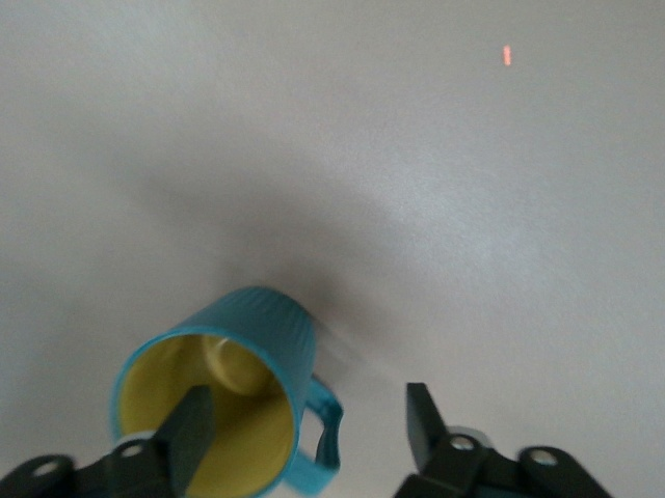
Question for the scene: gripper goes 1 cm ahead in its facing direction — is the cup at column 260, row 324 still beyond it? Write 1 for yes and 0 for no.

1

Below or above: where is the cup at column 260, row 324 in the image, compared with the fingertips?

In the image, the cup at column 260, row 324 is above the fingertips.

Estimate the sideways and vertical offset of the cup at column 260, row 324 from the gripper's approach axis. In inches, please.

Move the gripper 1 in left and 1 in up.

